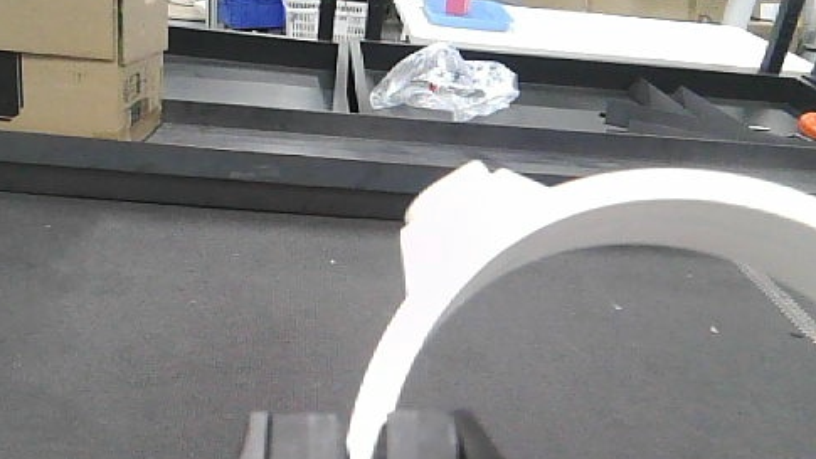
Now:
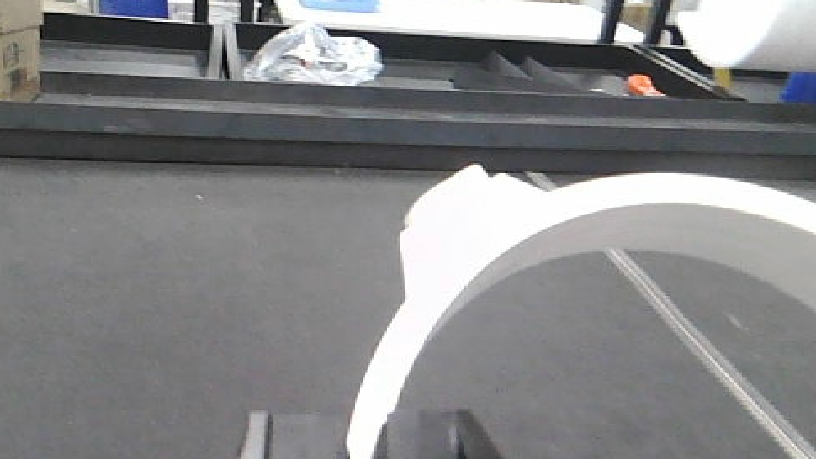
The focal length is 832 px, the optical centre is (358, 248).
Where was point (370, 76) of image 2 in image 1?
[506, 104]
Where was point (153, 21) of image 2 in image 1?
[276, 37]
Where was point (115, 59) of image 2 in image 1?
[234, 78]
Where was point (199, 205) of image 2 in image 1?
[331, 270]
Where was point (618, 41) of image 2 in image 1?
[785, 71]
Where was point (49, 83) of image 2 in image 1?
[170, 112]
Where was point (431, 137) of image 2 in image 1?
hidden
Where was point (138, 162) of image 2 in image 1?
[263, 210]
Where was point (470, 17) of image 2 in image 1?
[611, 38]
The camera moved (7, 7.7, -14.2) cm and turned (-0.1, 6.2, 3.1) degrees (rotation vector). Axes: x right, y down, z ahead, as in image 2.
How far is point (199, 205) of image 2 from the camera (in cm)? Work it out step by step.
In image 1: (331, 270)
Lens distortion: small
With the camera's turn undone = (331, 270) rotated by (0.1, -6.2, -3.1) degrees = (241, 273)
Parallax in y = 273 − 205 = 68 px
Pixels from centre = 273 − 248 = 25 px
Depth = (focal length × move down − pixels from centre × move ahead) ÷ parallax = (832 × 7.7 − 25 × (-14.2)) ÷ 68 = (6406.4 − (-355)) ÷ 68 = 6761.4 ÷ 68 = 99.4 cm
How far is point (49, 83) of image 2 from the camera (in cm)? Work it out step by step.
In image 1: (170, 112)
Lens distortion: small
With the camera's turn undone = (170, 112) rotated by (0.1, -6.2, -3.1) degrees = (65, 119)
Parallax in y = 119 − 83 = 36 px
Pixels from centre = 119 − 248 = -129 px
Depth = (focal length × move down − pixels from centre × move ahead) ÷ parallax = (832 × 7.7 − (-129) × (-14.2)) ÷ 36 = (6406.4 − 1831.8) ÷ 36 = 4574.6 ÷ 36 = 127.1 cm
